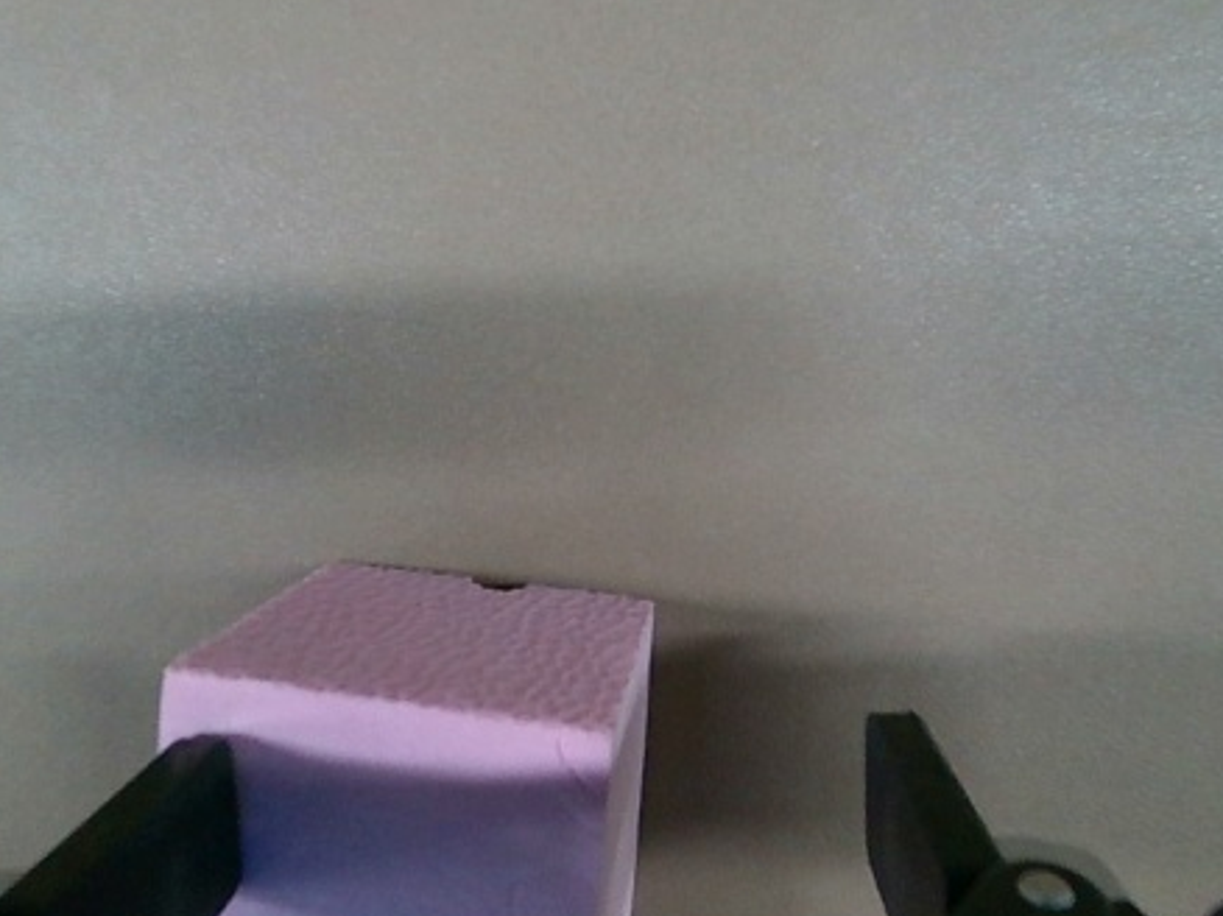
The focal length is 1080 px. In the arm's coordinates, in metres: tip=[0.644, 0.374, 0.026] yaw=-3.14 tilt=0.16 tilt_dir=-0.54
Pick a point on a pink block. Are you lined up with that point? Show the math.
Pink block: pixel (423, 780)
Where the gripper would land: (552, 730)
Error right in the picture ≈ -0.010 m
Error up in the picture ≈ 0.006 m, after correcting for the viewing angle (in raw pixels, the point is below the landing spot)
Picture right, in the arm's axes = (cos(yaw), sin(yaw)) = (cos(-3.14), sin(-3.14)) = (-1.000, -0.002)
Picture up, in the arm's axes = (-sin(yaw), cos(yaw)) = (0.002, -1.000)
Move = error right × picture right + error up × picture up = -0.010 × (-1.000, -0.002) + 0.006 × (0.002, -1.000) = (0.010, -0.006) m
Goal = tip + move = (0.644, 0.374) + (0.010, -0.006) = (0.654, 0.368) m
Distance to move = √(0.010² + (-0.006)²) = 0.012 m
Lined up (within 0.02 m)? 0.012 < 0.02, so yes
